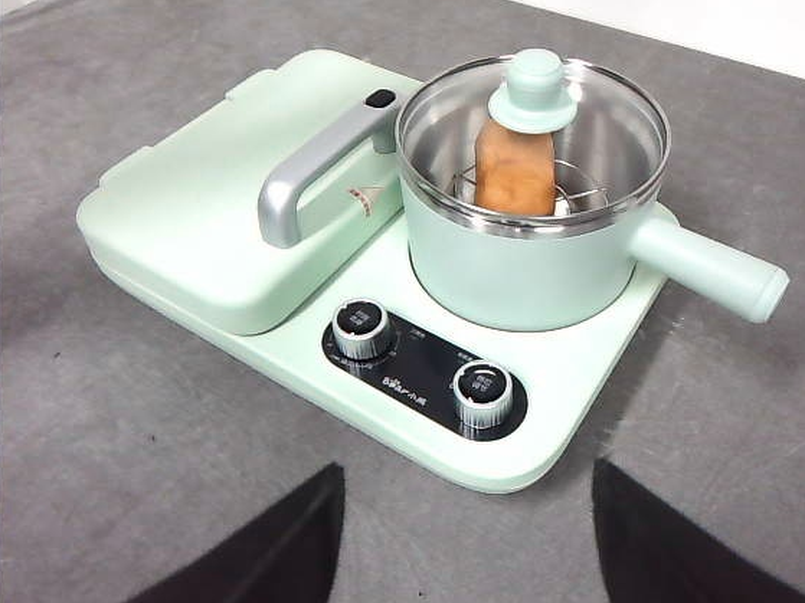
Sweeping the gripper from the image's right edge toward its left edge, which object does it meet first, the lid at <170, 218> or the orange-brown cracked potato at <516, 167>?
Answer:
the orange-brown cracked potato
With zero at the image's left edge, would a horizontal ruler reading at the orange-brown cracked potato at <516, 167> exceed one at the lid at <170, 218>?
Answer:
yes
